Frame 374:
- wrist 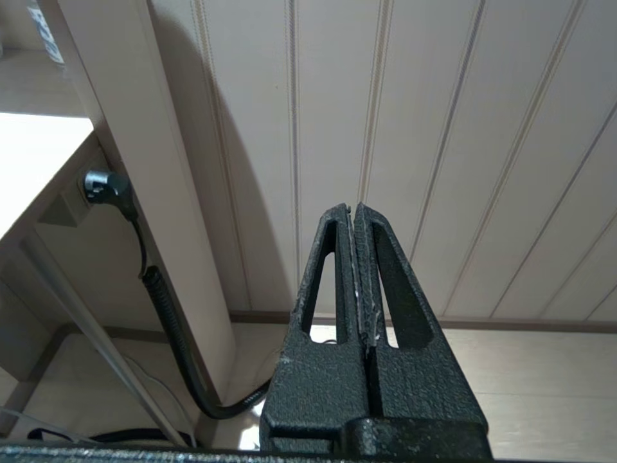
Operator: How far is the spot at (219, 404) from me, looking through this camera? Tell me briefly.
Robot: Its depth is about 95.2 cm.
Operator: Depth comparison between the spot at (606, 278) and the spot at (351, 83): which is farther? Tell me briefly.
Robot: The spot at (606, 278) is the more distant one.
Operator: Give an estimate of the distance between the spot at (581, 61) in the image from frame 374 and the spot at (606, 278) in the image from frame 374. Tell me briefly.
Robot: I get 49.4 cm.
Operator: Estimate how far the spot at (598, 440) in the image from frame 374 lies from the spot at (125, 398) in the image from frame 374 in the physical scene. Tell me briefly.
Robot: Approximately 108.0 cm.
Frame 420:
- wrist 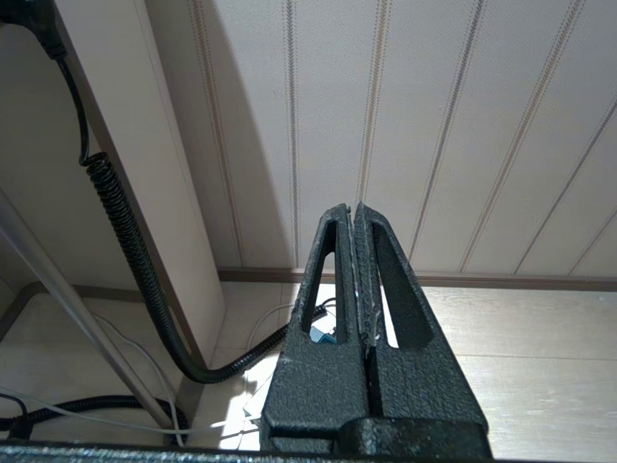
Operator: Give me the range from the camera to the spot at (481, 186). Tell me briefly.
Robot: About 71.0 cm.
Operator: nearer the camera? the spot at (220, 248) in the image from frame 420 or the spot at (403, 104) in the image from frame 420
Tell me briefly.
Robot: The spot at (403, 104) in the image from frame 420 is nearer.
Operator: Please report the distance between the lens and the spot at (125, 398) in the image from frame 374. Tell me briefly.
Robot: 100.4 cm from the camera.
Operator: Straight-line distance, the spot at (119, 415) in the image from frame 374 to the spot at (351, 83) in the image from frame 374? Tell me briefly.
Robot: The distance is about 90.1 cm.
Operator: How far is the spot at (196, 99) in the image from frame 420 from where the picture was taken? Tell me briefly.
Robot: I'd say 65.8 cm.
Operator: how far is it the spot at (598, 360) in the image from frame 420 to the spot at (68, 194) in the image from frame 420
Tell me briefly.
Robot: Somewhere around 106.1 cm.
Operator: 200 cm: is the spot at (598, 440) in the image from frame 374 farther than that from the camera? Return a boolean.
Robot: false
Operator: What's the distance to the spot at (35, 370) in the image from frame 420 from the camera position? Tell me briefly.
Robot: Approximately 86.3 cm.
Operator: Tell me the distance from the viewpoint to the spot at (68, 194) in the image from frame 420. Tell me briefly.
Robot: Somewhere near 74.6 cm.
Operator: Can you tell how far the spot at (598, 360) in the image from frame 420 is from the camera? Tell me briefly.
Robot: It's about 81.7 cm away.
